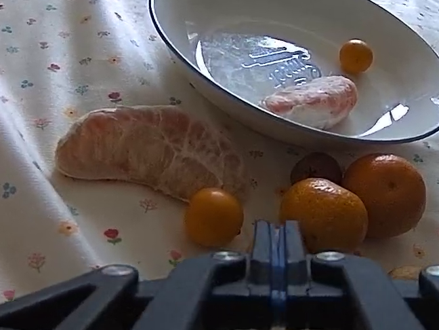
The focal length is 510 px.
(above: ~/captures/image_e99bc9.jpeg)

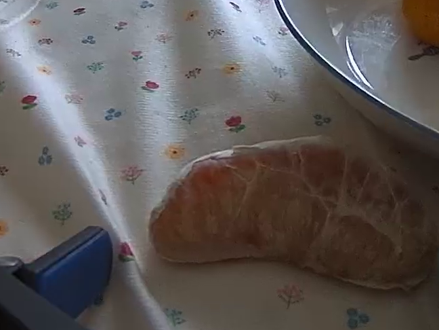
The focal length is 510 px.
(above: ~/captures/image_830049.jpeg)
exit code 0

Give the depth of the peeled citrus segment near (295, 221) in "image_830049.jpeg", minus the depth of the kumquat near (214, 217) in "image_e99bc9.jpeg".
-5.1 cm.
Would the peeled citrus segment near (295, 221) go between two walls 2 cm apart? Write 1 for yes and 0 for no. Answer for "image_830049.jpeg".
0
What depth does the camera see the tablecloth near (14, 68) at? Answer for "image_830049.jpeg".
20.0 cm.
